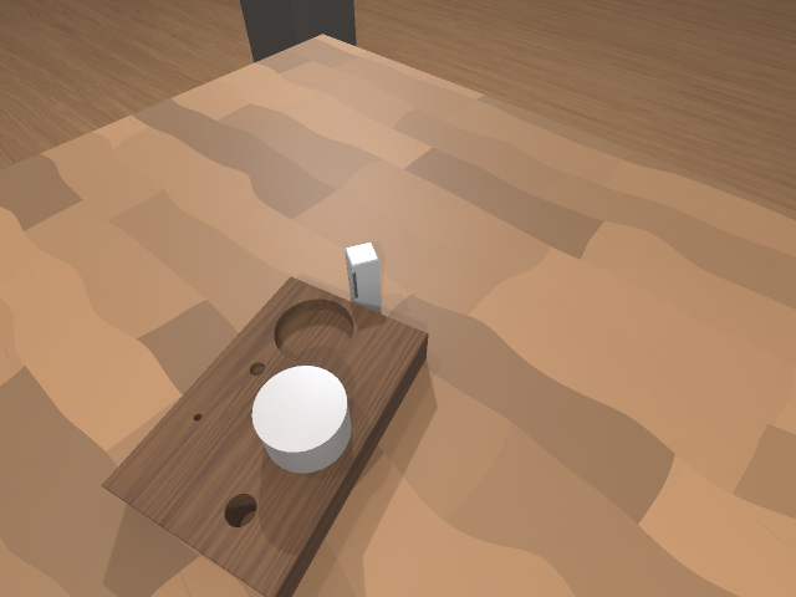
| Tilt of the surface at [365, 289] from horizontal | 90° |
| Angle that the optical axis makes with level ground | 50° |
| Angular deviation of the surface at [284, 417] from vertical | 90° |
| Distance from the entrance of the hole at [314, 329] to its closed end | 1 cm |
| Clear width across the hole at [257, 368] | 1 cm |
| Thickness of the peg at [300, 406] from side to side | 5 cm |
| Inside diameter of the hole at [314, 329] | 5 cm |
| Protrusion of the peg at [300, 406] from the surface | 3 cm |
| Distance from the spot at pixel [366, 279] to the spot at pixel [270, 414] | 11 cm |
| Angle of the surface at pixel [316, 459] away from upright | 0° |
